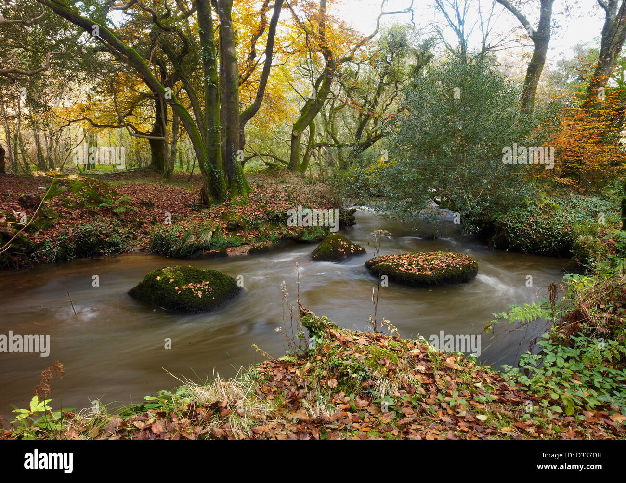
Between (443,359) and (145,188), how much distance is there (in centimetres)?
1650

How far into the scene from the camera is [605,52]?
14797mm

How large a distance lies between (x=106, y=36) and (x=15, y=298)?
32.6 ft

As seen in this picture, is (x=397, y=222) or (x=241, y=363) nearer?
(x=241, y=363)

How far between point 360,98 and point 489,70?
1167 cm

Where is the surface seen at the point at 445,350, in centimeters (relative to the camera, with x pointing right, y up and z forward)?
(227, -187, 589)

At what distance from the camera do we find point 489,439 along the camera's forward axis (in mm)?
2990

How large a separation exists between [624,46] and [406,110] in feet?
49.2

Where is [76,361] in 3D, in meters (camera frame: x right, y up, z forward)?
(-3.87, -1.97, 5.61)

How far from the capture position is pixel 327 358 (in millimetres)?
4188

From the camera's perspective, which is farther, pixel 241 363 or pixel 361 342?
pixel 241 363

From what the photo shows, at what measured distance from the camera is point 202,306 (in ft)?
25.1

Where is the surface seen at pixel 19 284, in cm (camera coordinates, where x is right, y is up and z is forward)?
(-774, -113, 902)

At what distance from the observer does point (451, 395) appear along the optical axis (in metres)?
3.78

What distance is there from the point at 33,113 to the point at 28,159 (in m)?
13.8

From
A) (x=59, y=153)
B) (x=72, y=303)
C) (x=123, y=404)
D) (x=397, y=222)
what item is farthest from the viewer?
(x=59, y=153)

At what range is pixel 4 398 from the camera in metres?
4.54

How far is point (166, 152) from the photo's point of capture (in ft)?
72.1

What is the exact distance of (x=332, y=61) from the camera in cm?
1780

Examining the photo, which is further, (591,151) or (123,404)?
(591,151)

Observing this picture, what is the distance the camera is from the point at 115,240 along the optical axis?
474 inches

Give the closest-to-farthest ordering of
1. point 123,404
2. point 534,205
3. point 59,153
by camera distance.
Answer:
point 123,404 → point 534,205 → point 59,153

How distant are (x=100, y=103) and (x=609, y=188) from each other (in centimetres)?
2677
